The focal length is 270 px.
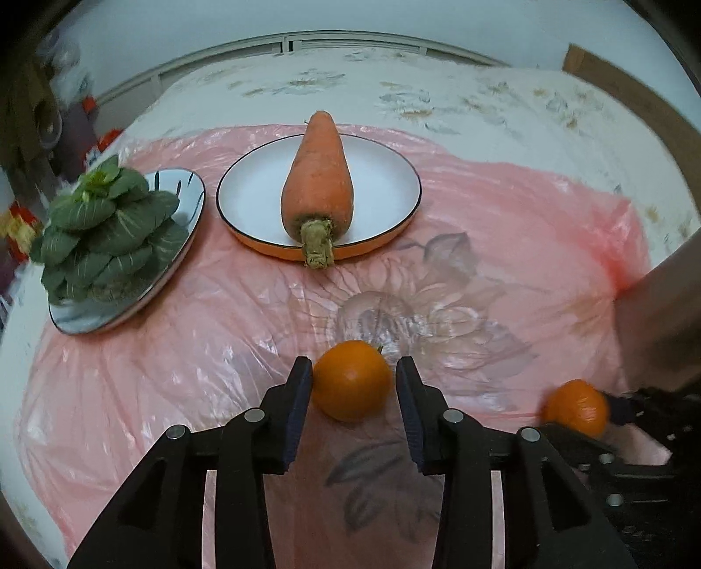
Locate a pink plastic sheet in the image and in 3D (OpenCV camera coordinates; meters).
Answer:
(526, 245), at (0.153, -0.044, 0.198)

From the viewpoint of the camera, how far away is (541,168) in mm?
291

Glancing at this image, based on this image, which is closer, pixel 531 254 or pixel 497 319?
pixel 497 319

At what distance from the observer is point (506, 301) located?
16.9 cm

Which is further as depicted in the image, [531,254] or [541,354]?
[531,254]

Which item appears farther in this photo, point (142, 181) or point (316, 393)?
point (142, 181)

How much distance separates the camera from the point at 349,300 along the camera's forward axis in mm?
165

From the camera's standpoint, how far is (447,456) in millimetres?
65

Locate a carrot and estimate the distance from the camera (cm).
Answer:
(318,184), 15.5 cm

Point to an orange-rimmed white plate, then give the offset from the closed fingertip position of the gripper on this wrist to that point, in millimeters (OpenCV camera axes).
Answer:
(386, 184), offset (29, -129, 84)

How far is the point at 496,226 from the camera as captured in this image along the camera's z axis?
208mm

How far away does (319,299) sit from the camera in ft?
0.536

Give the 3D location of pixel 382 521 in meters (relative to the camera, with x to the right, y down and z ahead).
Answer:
(0.015, 0.112, 0.098)

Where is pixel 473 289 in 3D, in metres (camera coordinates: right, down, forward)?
(0.085, -0.005, 0.174)

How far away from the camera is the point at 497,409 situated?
0.133 metres

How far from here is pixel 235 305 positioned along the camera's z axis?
0.155 meters

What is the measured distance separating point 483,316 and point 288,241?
13.7 cm

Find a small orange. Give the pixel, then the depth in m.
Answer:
(352,380), 0.115 m

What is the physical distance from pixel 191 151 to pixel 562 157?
623 millimetres

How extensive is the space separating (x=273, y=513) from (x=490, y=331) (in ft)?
0.544
